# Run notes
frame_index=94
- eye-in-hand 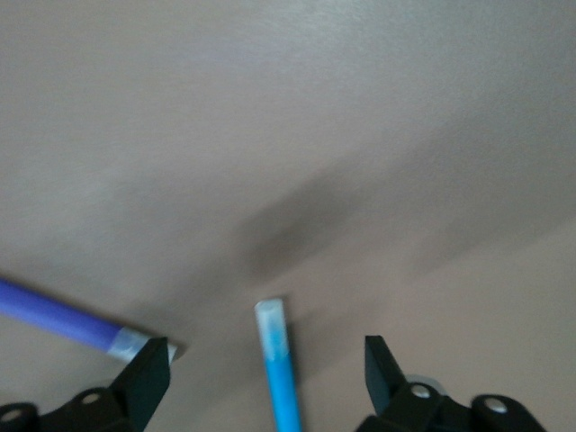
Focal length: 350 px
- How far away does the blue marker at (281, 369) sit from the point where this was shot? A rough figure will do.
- The depth is 210mm.
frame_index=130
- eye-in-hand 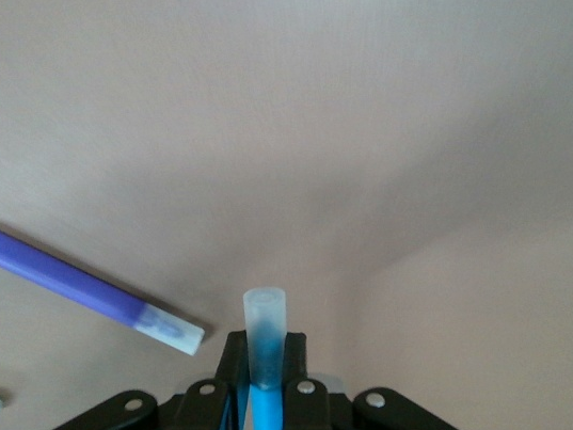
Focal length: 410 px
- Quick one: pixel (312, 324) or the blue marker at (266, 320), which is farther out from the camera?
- Looks like pixel (312, 324).
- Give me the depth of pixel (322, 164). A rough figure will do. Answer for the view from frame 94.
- It's 185mm away.
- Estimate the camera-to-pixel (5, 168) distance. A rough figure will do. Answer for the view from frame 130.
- 209mm, roughly.
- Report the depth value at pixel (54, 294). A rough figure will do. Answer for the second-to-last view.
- Depth: 203mm.
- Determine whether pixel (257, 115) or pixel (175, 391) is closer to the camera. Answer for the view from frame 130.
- Pixel (257, 115).
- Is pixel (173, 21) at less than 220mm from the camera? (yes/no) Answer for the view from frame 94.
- Yes.
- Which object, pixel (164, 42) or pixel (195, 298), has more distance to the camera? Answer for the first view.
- That's pixel (195, 298).
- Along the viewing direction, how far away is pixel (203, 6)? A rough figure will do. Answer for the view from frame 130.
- I'd say 187mm.
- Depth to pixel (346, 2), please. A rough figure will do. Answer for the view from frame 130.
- 187mm, roughly.
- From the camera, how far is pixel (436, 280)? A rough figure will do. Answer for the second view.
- Looks like 231mm.
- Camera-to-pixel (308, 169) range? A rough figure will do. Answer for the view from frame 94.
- Estimated at 185mm.
